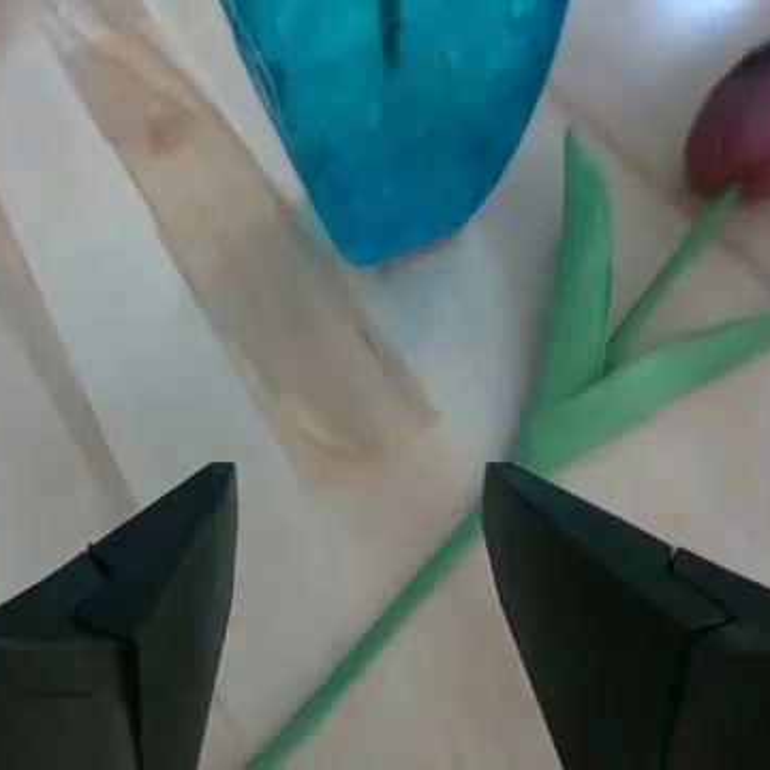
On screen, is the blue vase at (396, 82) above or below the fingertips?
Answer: Above.
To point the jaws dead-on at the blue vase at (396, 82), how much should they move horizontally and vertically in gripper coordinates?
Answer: Right by 7 millimeters, up by 63 millimeters.
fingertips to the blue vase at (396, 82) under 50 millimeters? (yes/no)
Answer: No.
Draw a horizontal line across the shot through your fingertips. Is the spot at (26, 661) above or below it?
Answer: Below.
